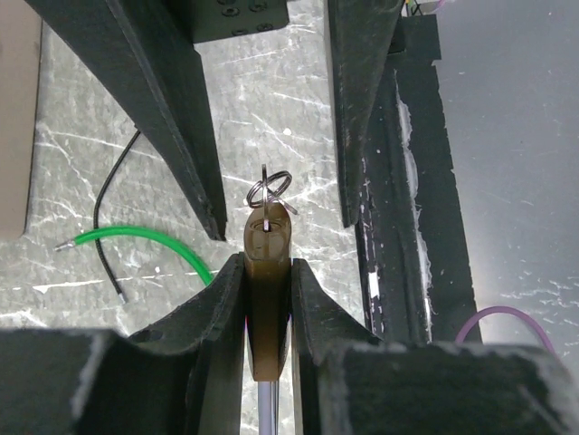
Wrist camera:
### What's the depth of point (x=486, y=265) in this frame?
around 0.451 m

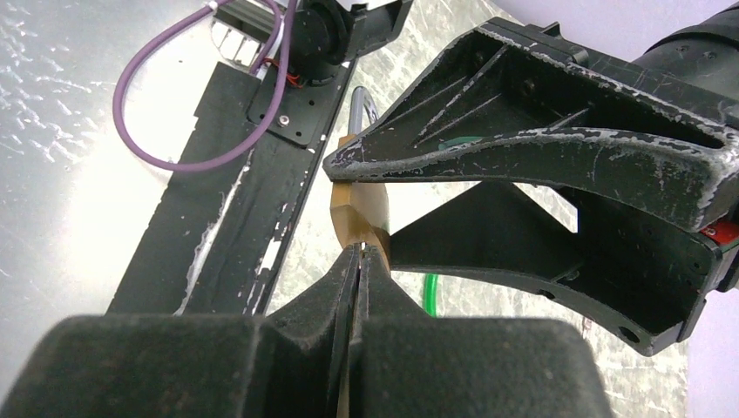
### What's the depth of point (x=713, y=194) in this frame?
around 0.079 m

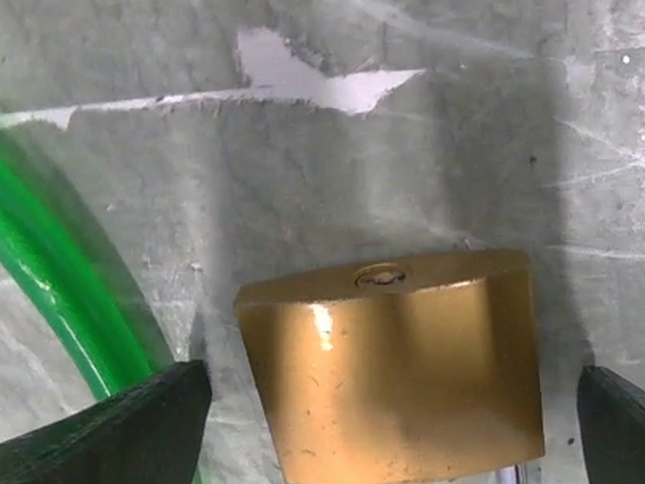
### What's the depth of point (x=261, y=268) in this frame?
around 0.145 m

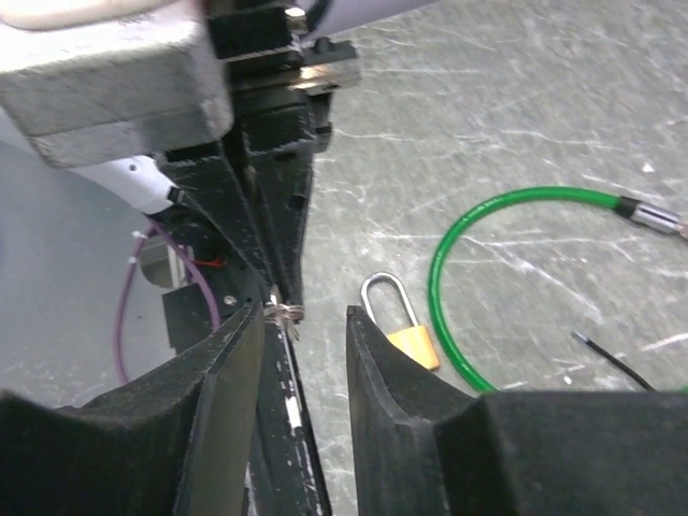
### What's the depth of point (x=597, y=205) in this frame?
around 0.524 m

